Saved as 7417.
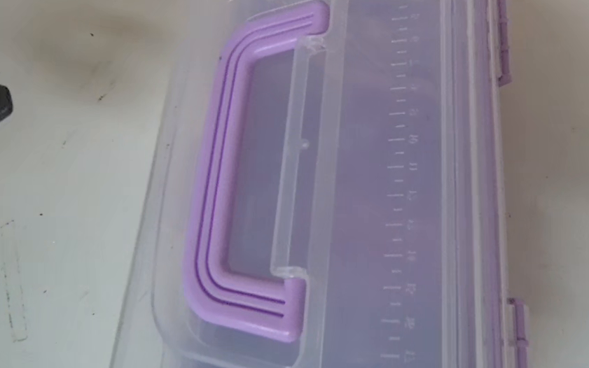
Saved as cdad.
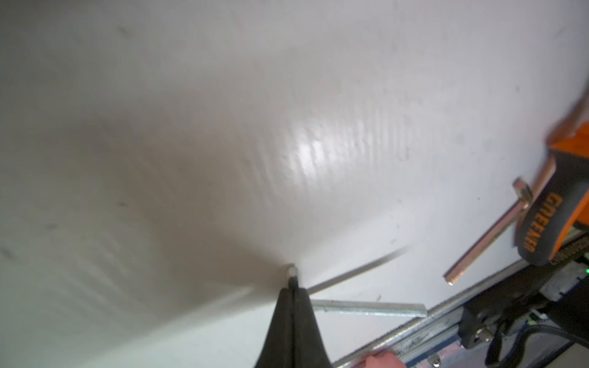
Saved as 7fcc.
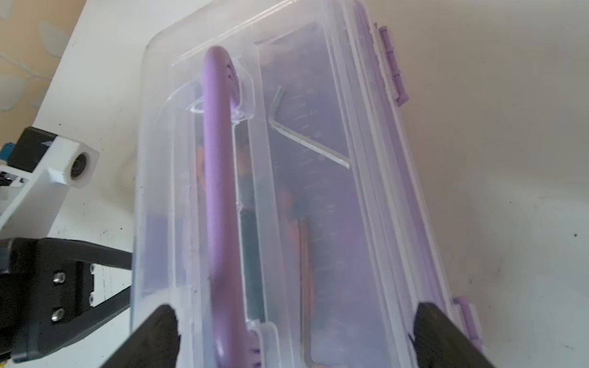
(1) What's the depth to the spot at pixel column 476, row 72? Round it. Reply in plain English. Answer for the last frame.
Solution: The camera is separated from the spot at pixel column 476, row 72 by 0.23 m.
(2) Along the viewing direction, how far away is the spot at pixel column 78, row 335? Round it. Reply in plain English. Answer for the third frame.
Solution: By my estimate, the spot at pixel column 78, row 335 is 0.22 m from the camera.
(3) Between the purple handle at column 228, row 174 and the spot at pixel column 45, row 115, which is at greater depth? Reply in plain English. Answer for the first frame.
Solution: Of the purple handle at column 228, row 174 and the spot at pixel column 45, row 115, the camera is farther from the spot at pixel column 45, row 115.
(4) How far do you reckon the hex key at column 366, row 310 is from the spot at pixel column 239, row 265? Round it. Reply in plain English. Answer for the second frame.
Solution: Between the hex key at column 366, row 310 and the spot at pixel column 239, row 265, the distance is 0.08 m.
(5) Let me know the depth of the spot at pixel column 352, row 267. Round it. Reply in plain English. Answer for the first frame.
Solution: The camera is separated from the spot at pixel column 352, row 267 by 0.17 m.
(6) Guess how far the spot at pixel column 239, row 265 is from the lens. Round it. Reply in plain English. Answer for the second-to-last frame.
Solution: From the lens, the spot at pixel column 239, row 265 is about 0.08 m away.
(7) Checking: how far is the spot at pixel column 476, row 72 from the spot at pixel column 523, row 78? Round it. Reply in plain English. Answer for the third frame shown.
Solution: Measured in 3D, the distance from the spot at pixel column 476, row 72 to the spot at pixel column 523, row 78 is 0.03 m.
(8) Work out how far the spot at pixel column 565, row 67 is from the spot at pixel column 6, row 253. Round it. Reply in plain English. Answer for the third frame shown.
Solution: The vector from the spot at pixel column 565, row 67 to the spot at pixel column 6, row 253 has a length of 0.37 m.
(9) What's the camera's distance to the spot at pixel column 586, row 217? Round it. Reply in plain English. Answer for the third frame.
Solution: Looking through the camera, the spot at pixel column 586, row 217 is about 0.19 m away.
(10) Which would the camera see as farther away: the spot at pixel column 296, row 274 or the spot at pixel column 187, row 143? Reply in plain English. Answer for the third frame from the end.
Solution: Ranking the spot at pixel column 296, row 274 and the spot at pixel column 187, row 143 by depth, the farther comes out as the spot at pixel column 187, row 143.
